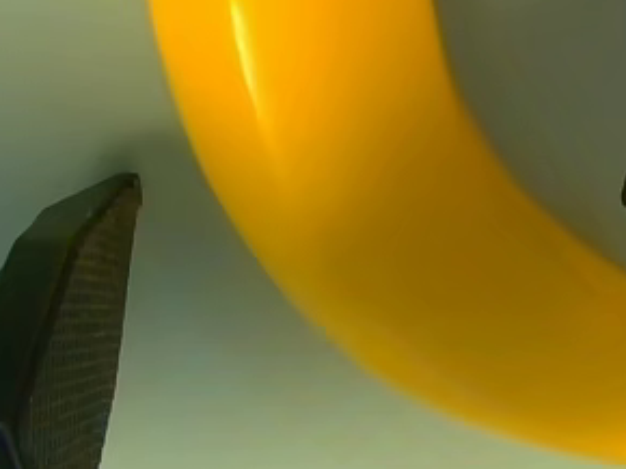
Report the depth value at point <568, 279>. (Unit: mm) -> 149 millimetres
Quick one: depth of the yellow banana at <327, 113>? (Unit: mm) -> 118 millimetres
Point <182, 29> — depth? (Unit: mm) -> 117 millimetres
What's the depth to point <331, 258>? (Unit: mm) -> 128 millimetres
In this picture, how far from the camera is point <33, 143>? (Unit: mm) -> 125 millimetres
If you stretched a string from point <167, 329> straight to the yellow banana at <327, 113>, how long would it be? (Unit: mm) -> 50 millimetres
